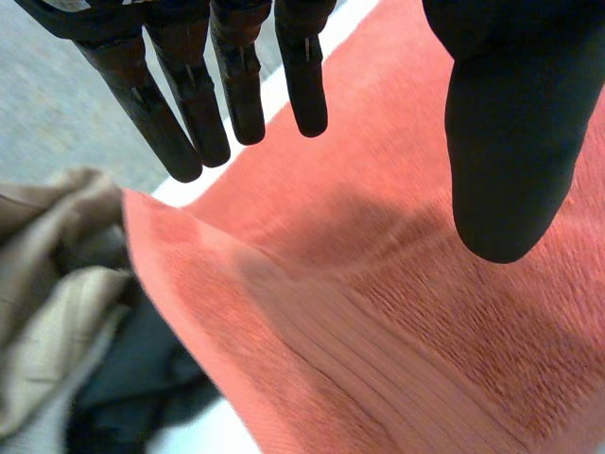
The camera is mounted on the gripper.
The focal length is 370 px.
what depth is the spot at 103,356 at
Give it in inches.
7.3 inches.
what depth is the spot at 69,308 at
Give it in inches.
7.2 inches.
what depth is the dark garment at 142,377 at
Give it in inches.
7.1 inches.
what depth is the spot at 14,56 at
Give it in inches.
18.9 inches.
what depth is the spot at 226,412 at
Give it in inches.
7.5 inches.
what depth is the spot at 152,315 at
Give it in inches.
8.0 inches.
